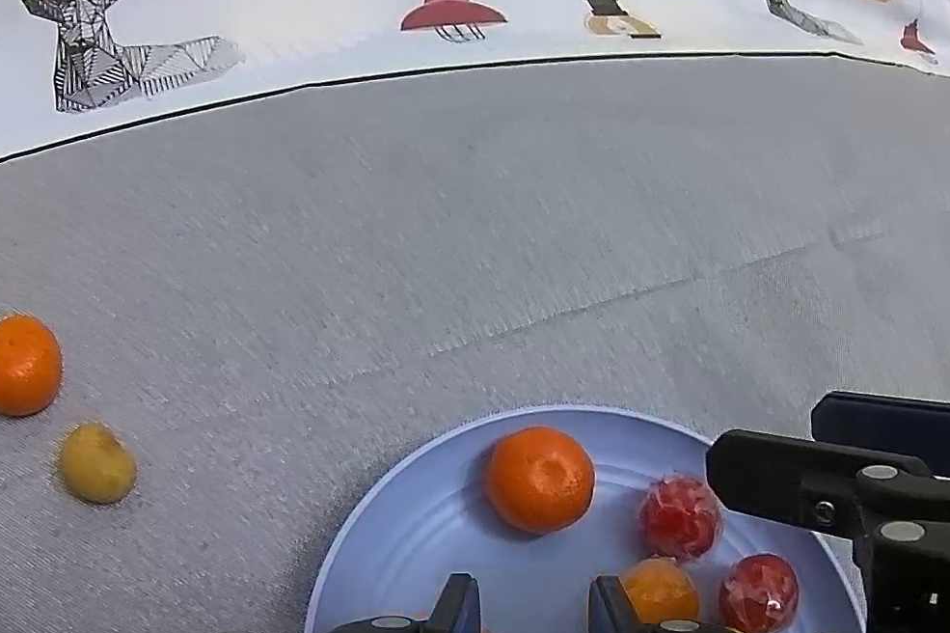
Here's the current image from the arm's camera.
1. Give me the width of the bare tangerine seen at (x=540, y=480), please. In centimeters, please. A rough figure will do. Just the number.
4
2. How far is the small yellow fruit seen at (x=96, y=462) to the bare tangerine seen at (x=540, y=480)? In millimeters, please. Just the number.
157
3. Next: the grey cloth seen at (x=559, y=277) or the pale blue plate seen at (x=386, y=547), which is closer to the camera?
pale blue plate
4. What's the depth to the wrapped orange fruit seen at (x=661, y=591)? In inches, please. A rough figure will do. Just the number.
9
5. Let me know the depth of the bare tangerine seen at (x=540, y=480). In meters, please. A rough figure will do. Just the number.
0.25
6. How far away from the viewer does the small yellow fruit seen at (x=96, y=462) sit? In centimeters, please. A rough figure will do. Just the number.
22
